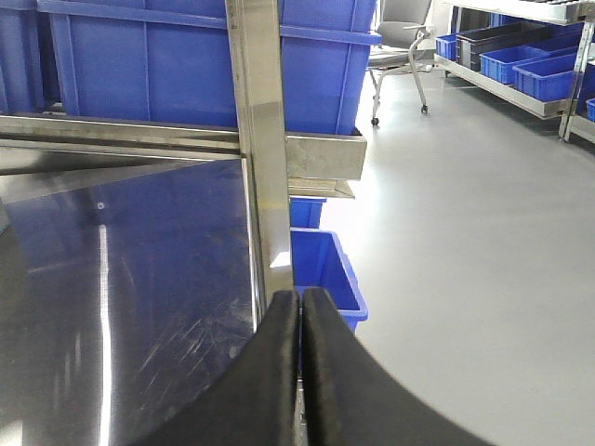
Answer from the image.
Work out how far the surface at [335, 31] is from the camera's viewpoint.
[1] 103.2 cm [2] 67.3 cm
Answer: [2] 67.3 cm
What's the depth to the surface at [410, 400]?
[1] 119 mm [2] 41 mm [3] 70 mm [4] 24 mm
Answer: [3] 70 mm
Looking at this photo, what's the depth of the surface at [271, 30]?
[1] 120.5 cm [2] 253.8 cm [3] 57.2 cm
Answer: [3] 57.2 cm
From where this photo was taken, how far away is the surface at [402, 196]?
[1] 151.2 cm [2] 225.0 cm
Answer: [2] 225.0 cm
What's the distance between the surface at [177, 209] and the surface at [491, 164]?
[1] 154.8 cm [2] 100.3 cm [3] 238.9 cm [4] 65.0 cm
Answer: [3] 238.9 cm
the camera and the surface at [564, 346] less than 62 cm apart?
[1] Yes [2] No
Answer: [2] No
